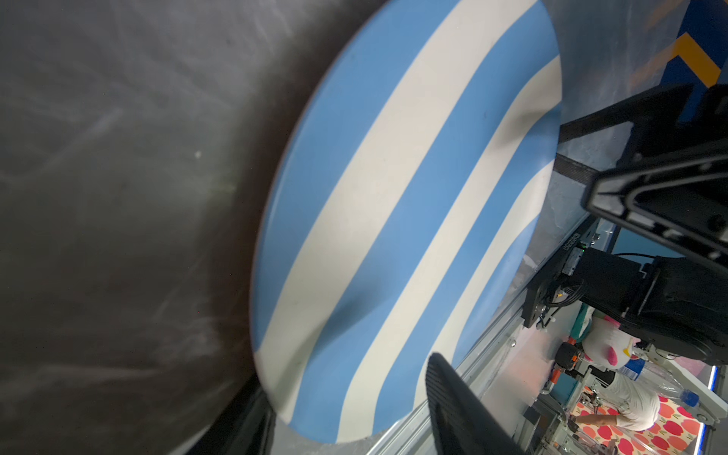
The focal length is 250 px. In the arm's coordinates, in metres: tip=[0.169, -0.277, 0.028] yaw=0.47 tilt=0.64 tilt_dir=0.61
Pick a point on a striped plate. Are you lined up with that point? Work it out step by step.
Striped plate: pixel (408, 195)
Going straight down, the gripper lands at: (336, 350)
Gap right in the picture ≈ 0.028 m
Gap up in the picture ≈ 0.058 m
Picture right, in the arm's axes = (cos(yaw), sin(yaw)) = (cos(0.47), sin(0.47)) = (0.892, 0.453)
Picture up, in the arm's axes = (-sin(yaw), cos(yaw)) = (-0.453, 0.892)
Move = gap right * picture right + gap up * picture up = 0.028 * (0.892, 0.453) + 0.058 * (-0.453, 0.892) = (-0.001, 0.064) m
New position = tip + move = (0.169, -0.277) + (-0.001, 0.064) = (0.168, -0.213) m
Length of the move = sqrt((-0.001)^2 + 0.064^2) = 0.064 m
Lined up (within 0.02 m)? 0.064 >= 0.02, so no
